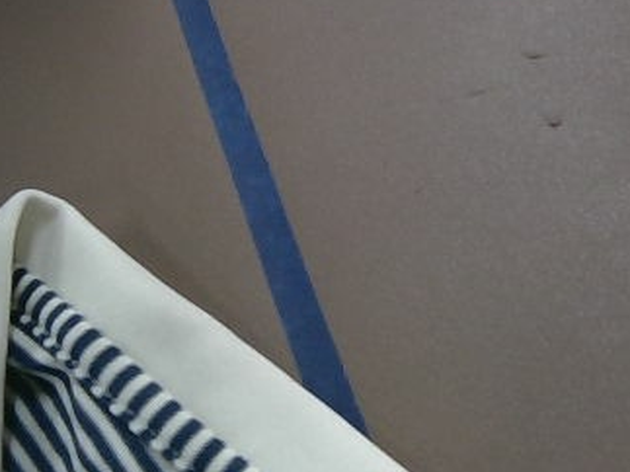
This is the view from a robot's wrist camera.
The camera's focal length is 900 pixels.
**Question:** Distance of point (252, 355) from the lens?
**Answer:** 19.9 centimetres.

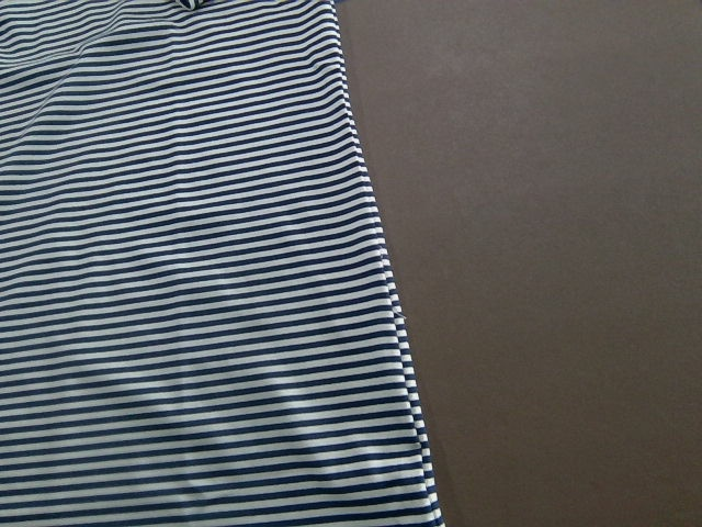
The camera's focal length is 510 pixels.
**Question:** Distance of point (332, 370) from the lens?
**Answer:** 25.6 centimetres.

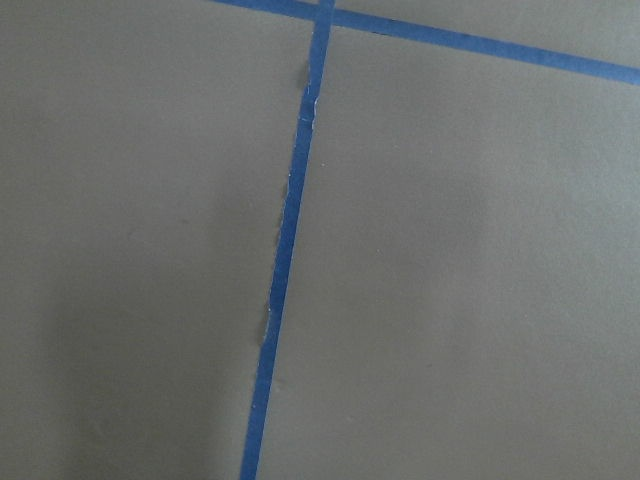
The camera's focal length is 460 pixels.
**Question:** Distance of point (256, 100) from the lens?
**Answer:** 28.1 centimetres.

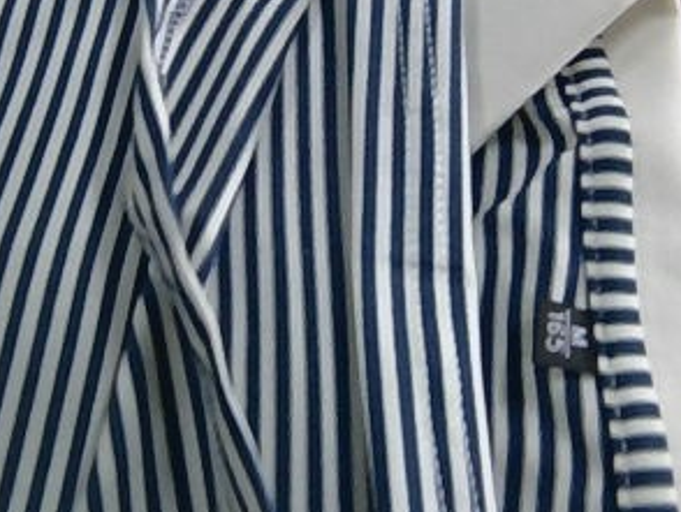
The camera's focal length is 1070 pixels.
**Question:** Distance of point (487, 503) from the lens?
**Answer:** 21.1 centimetres.

